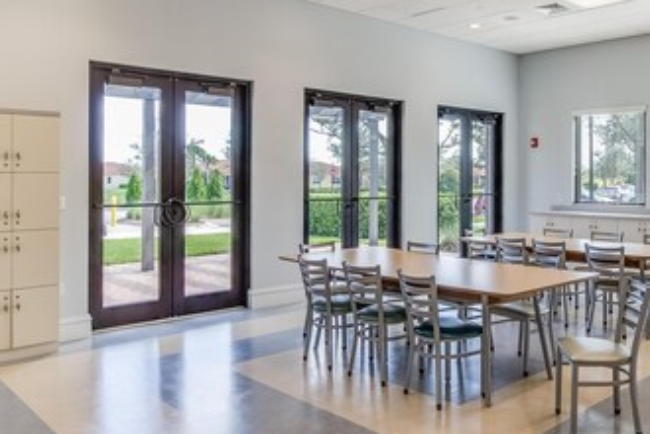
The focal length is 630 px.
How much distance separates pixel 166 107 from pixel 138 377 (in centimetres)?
284

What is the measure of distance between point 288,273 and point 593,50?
5.60 metres

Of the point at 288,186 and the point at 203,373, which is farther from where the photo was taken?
the point at 288,186

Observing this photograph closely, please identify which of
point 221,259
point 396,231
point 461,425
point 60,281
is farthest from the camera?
point 396,231

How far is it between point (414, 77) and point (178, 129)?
3.37m

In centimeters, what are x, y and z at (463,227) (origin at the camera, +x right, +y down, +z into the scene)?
(211, 16, 936)

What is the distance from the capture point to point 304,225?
7616 millimetres

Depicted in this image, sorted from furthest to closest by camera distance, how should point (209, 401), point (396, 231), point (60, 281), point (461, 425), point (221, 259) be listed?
point (396, 231) → point (221, 259) → point (60, 281) → point (209, 401) → point (461, 425)

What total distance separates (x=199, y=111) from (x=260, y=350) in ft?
8.91

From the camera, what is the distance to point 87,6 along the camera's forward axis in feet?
20.1

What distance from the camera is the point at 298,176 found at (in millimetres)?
7473

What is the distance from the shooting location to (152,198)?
666 centimetres

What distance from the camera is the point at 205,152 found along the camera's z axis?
699 centimetres

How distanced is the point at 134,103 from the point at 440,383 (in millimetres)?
4220

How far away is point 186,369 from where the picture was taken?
5109 millimetres

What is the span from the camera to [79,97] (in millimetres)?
6141

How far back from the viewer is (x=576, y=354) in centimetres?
353

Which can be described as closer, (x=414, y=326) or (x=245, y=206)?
(x=414, y=326)

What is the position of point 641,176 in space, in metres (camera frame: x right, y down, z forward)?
(4.53, -0.57, 8.48)

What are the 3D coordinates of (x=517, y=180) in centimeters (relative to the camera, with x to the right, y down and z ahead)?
(315, -60, 1000)

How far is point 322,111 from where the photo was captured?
7.78m

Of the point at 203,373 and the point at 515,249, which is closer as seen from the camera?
the point at 203,373

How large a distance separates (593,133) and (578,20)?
6.88 feet
